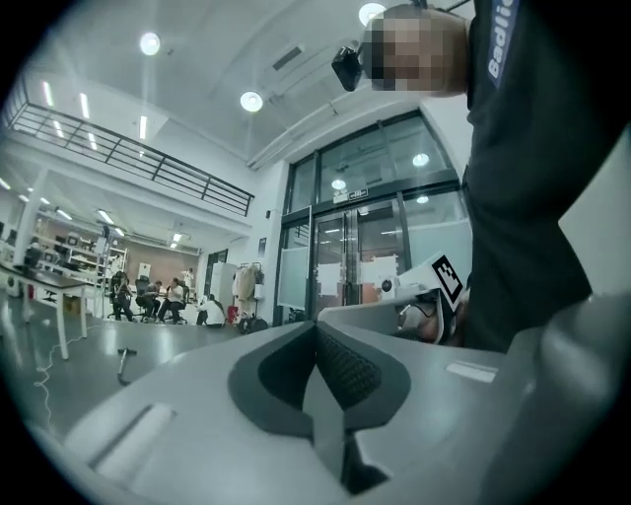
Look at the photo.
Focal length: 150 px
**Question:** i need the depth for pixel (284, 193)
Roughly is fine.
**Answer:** 3.7 m

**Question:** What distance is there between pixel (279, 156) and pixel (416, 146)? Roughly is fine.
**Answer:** 3.5 m

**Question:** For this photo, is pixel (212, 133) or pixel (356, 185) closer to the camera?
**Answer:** pixel (356, 185)

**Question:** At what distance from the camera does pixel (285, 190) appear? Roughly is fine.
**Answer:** 3.8 m

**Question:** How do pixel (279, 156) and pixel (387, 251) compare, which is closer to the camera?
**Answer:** pixel (387, 251)

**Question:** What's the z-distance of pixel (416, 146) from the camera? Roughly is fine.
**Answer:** 2.1 m

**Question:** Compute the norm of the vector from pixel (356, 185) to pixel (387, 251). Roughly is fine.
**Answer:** 1.4 m

